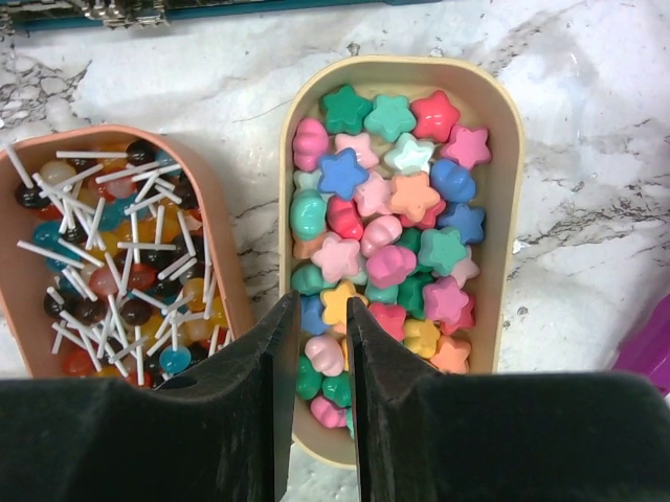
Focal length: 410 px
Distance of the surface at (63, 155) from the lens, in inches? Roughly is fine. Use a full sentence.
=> The camera is separated from the surface at (63, 155) by 7 inches.
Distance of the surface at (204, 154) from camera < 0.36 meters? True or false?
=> True
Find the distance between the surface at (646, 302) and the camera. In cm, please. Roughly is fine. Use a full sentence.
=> The camera sees the surface at (646, 302) at a depth of 23 centimeters.
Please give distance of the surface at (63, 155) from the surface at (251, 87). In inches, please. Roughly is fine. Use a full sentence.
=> The surface at (63, 155) and the surface at (251, 87) are 4 inches apart.
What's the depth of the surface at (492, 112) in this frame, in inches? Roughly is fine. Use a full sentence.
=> Relative to the camera, the surface at (492, 112) sits at a depth of 7 inches.
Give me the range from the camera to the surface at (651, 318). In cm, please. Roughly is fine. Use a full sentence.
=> The surface at (651, 318) is at a depth of 22 centimeters.
